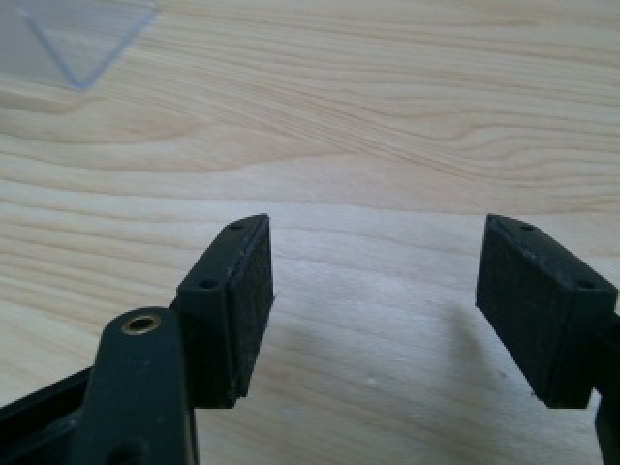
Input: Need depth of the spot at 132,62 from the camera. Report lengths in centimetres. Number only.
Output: 19.1
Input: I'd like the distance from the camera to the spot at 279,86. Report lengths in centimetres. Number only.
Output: 17.3
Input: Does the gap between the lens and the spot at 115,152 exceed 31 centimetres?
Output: No
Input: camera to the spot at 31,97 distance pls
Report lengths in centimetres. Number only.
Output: 18.5
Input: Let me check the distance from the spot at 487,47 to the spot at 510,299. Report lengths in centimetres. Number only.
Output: 13.3
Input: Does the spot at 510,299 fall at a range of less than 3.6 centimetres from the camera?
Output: No
